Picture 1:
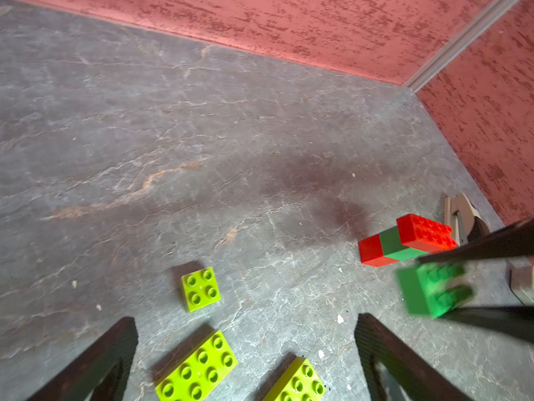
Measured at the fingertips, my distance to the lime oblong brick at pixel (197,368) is 13.2 cm.
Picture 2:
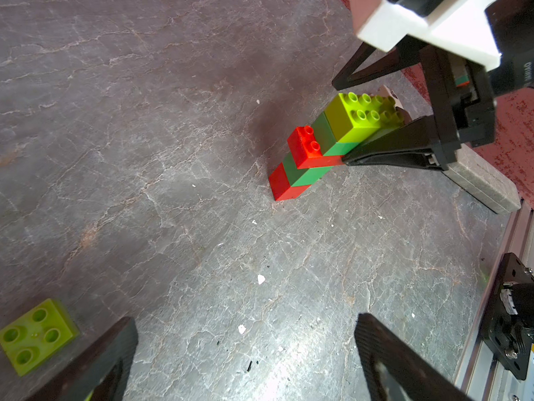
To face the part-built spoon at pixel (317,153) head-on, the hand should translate 6.4 cm right and 3.1 cm up.
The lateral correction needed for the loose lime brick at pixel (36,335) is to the left.
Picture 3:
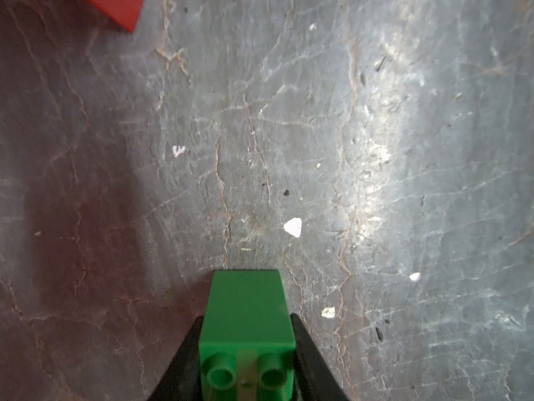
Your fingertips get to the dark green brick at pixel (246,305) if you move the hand 0.0 cm left, 1.6 cm up and 0.3 cm back.
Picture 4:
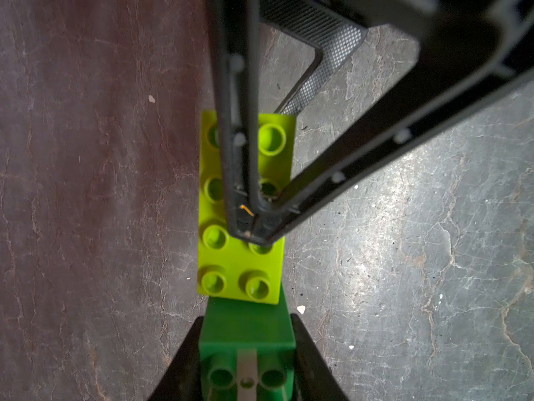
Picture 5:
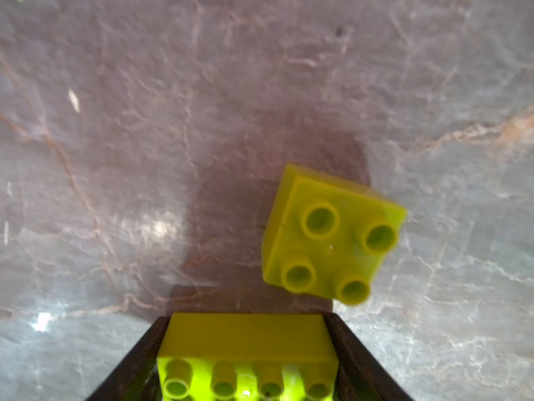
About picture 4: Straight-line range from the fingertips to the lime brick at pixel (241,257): 3.4 cm.
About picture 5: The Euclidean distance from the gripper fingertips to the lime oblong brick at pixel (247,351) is 1.7 cm.
